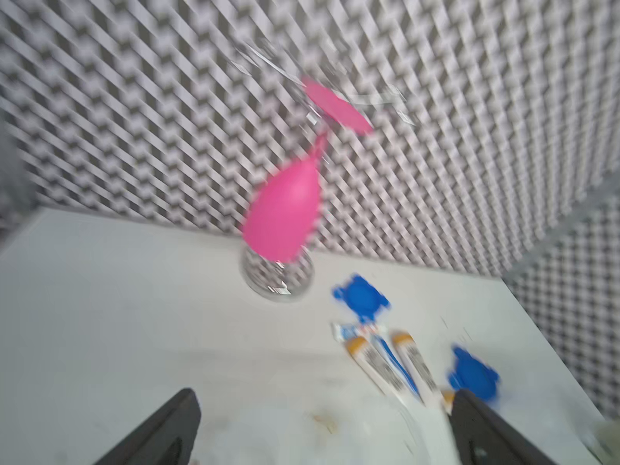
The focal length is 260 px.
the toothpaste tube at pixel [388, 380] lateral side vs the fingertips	right
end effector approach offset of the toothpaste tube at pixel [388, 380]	23 centimeters
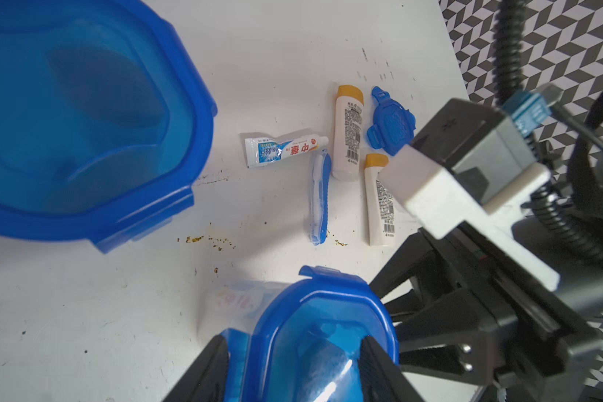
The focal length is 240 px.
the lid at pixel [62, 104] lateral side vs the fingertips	left
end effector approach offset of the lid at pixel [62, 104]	2 centimeters
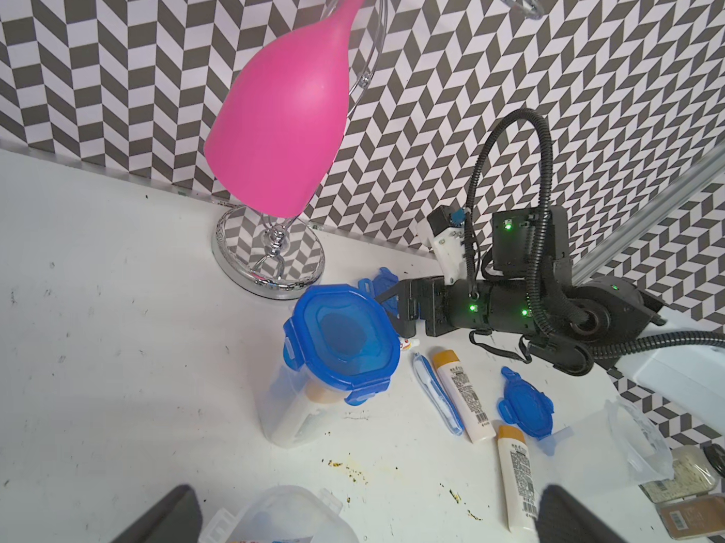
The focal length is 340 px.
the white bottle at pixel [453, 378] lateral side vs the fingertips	right
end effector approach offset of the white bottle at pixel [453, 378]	31 centimeters
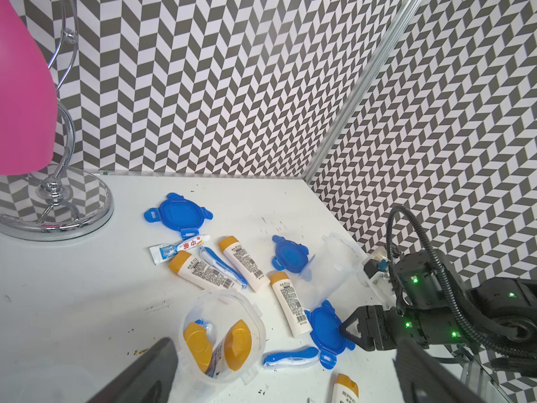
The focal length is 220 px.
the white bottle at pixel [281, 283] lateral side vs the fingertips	right
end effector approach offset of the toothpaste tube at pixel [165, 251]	25 centimeters
